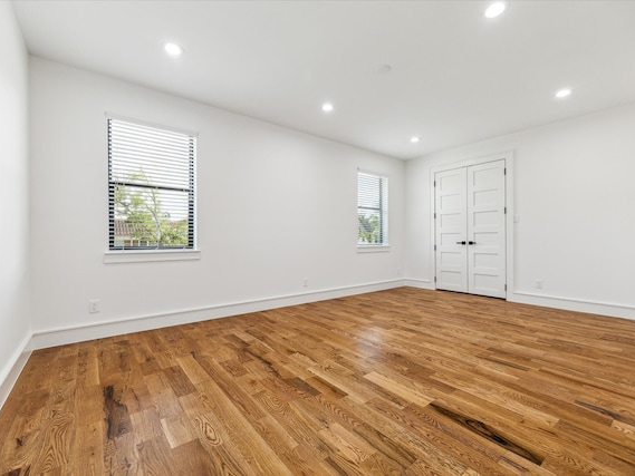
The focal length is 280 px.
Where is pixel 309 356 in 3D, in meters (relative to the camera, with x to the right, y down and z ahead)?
(-0.07, 1.04, 2.48)

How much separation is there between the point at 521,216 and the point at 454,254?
129 centimetres

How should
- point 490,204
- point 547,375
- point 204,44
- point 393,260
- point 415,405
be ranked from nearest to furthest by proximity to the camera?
point 415,405 → point 547,375 → point 204,44 → point 490,204 → point 393,260

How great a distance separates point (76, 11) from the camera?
2190 millimetres

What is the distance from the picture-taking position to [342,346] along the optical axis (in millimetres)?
2720

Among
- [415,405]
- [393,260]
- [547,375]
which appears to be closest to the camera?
[415,405]

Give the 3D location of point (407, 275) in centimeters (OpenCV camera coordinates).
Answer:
(203, 86, 638)

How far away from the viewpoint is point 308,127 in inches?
177

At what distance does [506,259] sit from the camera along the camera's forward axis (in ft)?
15.7

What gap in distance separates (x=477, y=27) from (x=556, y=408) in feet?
9.33

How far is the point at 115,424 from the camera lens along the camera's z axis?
156 centimetres

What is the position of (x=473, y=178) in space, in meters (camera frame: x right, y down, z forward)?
(2.87, -1.08, 5.22)

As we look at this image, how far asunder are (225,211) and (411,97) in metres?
2.79

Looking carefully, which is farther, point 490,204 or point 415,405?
point 490,204

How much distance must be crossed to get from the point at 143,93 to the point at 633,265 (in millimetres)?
6412

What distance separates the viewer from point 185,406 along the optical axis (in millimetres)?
1726

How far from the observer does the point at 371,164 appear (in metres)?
5.74

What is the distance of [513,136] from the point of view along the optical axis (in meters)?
4.74

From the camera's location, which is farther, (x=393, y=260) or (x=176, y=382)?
(x=393, y=260)

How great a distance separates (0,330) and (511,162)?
20.7 feet

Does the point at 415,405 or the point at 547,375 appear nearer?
the point at 415,405

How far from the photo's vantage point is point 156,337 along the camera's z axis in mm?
2962

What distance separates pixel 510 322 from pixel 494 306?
0.96 metres
